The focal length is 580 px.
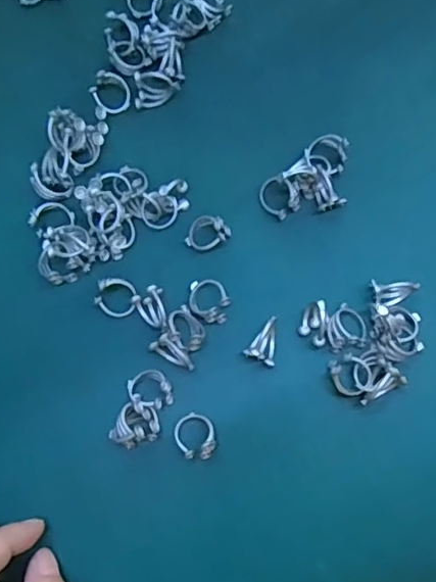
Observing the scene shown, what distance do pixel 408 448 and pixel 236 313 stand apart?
0.381ft

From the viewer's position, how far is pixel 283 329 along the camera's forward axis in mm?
312

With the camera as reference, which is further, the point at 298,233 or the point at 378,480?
the point at 298,233

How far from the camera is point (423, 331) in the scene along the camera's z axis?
1.016 feet

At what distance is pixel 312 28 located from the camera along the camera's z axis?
36.0 cm

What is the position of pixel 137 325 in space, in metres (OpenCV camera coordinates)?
(-0.044, 0.019, 0.314)

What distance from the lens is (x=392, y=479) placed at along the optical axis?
0.29 metres

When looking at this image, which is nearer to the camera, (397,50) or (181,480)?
(181,480)

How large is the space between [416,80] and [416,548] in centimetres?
26.8

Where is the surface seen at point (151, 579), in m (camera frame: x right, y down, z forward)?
(-0.034, 0.146, 0.286)

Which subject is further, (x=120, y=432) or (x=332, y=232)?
(x=332, y=232)

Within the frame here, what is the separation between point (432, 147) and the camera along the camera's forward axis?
34.2cm

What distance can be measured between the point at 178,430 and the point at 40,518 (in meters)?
0.08

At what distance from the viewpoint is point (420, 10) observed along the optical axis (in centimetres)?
36.7

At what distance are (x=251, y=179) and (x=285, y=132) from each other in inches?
1.43

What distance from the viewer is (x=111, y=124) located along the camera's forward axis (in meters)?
0.34

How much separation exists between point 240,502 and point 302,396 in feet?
0.21

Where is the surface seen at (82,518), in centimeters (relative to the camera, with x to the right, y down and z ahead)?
(-7.0, 11.7, 29.4)

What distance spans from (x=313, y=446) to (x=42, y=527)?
5.62 inches

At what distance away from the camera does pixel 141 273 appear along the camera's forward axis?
31.9 centimetres

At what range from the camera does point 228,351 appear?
12.18 inches
